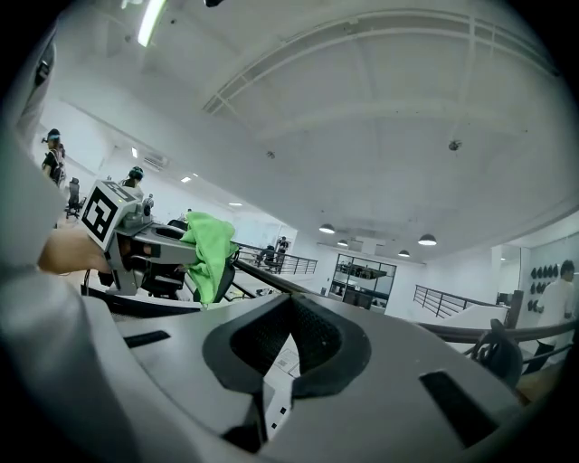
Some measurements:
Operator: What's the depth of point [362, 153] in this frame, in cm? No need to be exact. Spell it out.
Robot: Two hundred sixty-seven centimetres
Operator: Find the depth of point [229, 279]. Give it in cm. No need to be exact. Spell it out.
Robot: Eighty-five centimetres
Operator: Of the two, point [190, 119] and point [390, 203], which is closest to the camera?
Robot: Point [190, 119]
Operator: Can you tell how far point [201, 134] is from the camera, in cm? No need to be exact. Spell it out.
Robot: Two hundred thirty-three centimetres
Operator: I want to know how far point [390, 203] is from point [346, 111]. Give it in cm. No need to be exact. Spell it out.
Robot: Three hundred twenty-two centimetres
